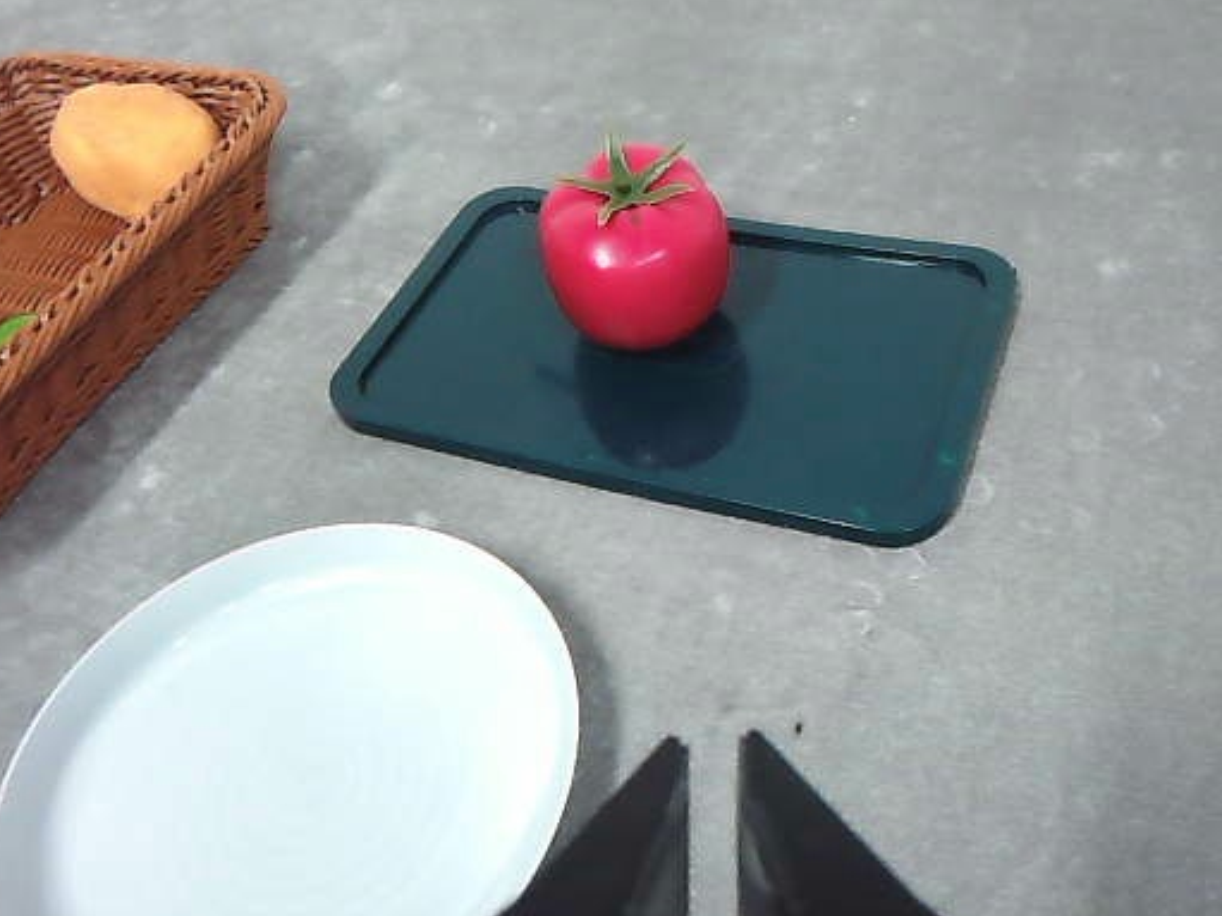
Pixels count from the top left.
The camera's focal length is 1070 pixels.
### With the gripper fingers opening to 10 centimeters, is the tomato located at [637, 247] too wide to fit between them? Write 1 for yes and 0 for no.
0

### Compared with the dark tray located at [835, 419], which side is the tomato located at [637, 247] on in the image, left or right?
Left

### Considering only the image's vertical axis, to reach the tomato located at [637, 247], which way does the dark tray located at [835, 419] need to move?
Up

